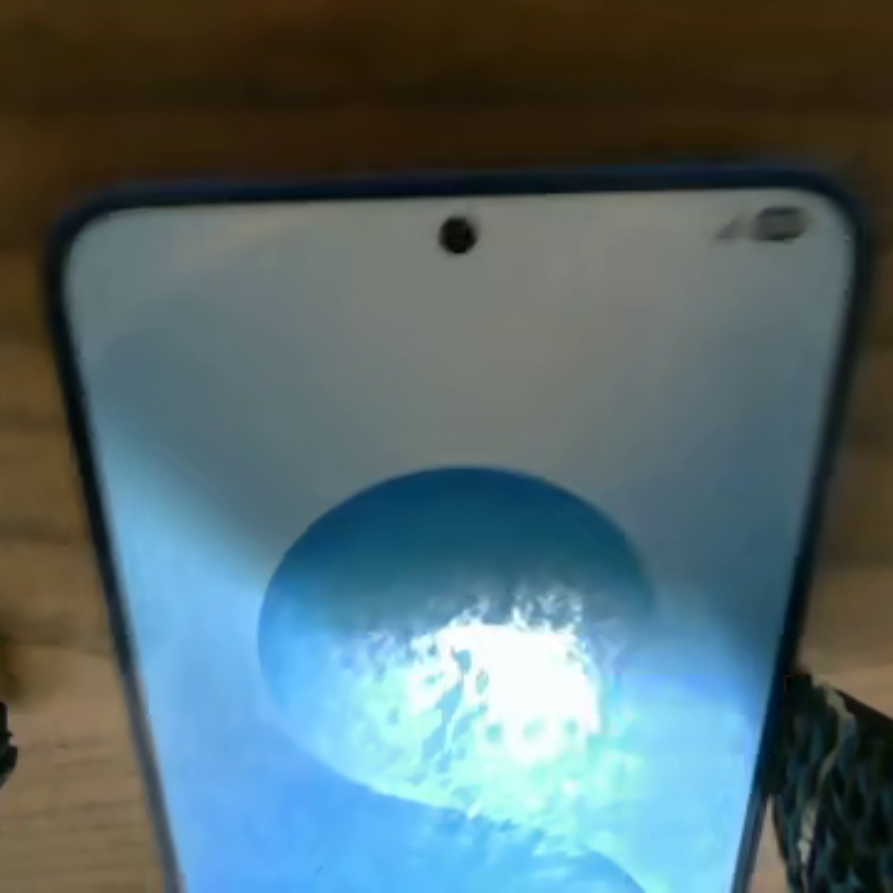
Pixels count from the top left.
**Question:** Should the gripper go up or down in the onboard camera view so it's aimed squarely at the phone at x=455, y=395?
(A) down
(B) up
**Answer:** B

